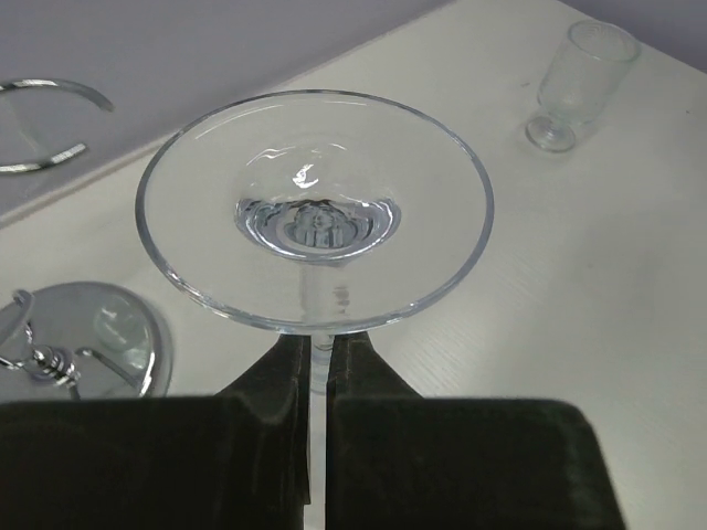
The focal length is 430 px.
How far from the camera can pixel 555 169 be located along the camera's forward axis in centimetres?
46.2

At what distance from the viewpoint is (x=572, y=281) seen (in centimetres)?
38.8

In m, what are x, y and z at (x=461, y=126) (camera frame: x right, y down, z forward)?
(0.119, -0.163, 0.488)

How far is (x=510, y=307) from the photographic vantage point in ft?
1.21

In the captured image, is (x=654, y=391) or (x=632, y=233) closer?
(x=654, y=391)

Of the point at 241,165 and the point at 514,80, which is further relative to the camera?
the point at 514,80

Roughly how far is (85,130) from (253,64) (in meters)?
0.19

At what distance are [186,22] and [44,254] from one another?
241 mm

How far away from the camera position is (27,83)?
1.098ft

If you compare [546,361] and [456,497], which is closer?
[456,497]

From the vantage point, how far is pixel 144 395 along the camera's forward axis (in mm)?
300

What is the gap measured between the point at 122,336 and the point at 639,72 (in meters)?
0.68

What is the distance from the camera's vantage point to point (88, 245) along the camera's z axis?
1.224 ft

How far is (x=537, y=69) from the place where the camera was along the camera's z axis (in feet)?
1.83

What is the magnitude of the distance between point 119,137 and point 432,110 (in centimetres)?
33.5

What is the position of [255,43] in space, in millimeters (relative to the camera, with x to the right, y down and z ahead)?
(-108, -242, 459)

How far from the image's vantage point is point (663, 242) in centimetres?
41.9
